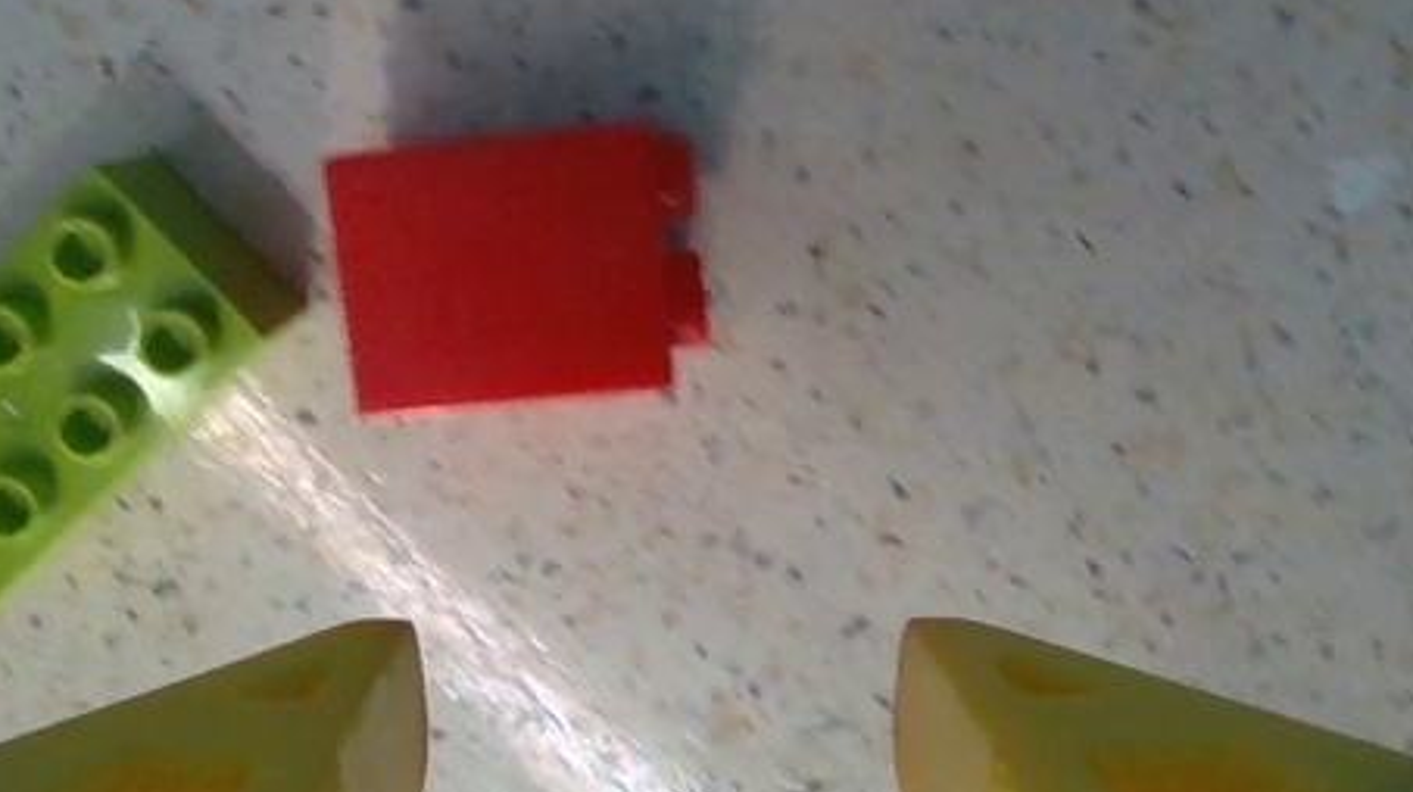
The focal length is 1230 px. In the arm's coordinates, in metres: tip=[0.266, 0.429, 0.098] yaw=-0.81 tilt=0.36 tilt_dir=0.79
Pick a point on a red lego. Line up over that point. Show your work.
Red lego: at (513, 263)
Going straight down, the gripper lands at: (662, 410)
Error right in the image ≈ -0.017 m
Error up in the image ≈ 0.026 m
Image right, in the arm's axes = (cos(yaw), sin(yaw)) = (cos(-0.81), sin(-0.81)) = (0.689, -0.724)
Image up, in the arm's axes = (-sin(yaw), cos(yaw)) = (0.724, 0.689)
Move = error right * image right + error up * image up = -0.017 * (0.689, -0.724) + 0.026 * (0.724, 0.689) = (0.007, 0.030) m
Target = tip + move = (0.266, 0.429) + (0.007, 0.030) = (0.273, 0.459) m
Length of the move = sqrt(0.007^2 + 0.030^2) = 0.031 m
Lined up to begin with (within 0.02 m)? 0.031 >= 0.02, so no
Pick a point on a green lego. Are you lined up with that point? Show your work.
Green lego: at (29, 388)
Going straight down, the gripper lands at: (662, 410)
Error right in the image ≈ -0.082 m
Error up in the image ≈ 0.008 m
Image right, in the arm's axes = (cos(yaw), sin(yaw)) = (cos(-0.81), sin(-0.81)) = (0.689, -0.724)
Image up, in the arm's axes = (-sin(yaw), cos(yaw)) = (0.724, 0.689)
Move = error right * image right + error up * image up = -0.082 * (0.689, -0.724) + 0.008 * (0.724, 0.689) = (-0.051, 0.065) m
Target = tip + move = (0.266, 0.429) + (-0.051, 0.065) = (0.215, 0.494) m
Length of the move = sqrt((-0.051)^2 + 0.065^2) = 0.083 m
Lined up (within 0.02 m)? 0.083 >= 0.02, so no
